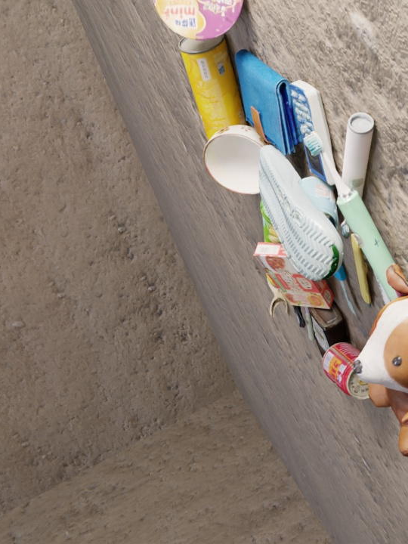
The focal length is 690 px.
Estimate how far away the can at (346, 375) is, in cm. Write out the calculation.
Endpoints: (344, 342), (358, 399)
Actual size ≈ 9.2 cm
Size in the image = √((358 − 344)² + (399 − 342)²) = 59 px
Distance = focal length × actual size / size in the image = 690 × 9.2 / 59 = 107.6 cm
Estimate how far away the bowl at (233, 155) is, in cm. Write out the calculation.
Endpoints: (239, 124), (239, 194)
Actual size ≈ 10.6 cm
Size in the image = 194 − 124 = 70 px
Distance = focal length × actual size / size in the image = 690 × 10.6 / 70 = 104.5 cm
